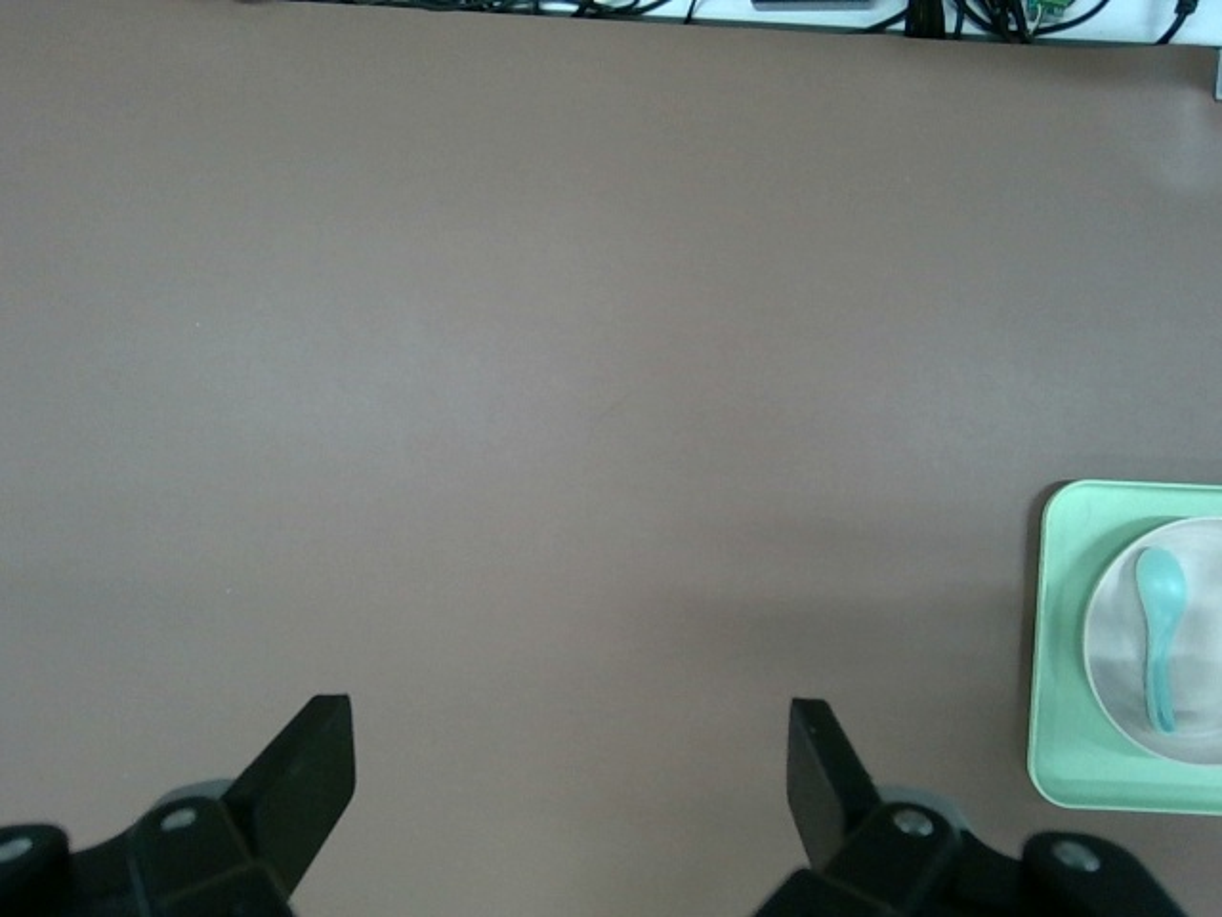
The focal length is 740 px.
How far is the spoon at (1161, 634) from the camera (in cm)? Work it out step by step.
Real span ~ 14.5 cm
Endpoints: (1161, 549), (1161, 732)
Span in pixels = 732 - 549 = 183 px
Distance = focal length * real span / span in pixels = 740 * 14.5 / 183 = 58.6 cm
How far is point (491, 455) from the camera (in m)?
0.585
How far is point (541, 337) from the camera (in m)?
0.585
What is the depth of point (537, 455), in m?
0.586
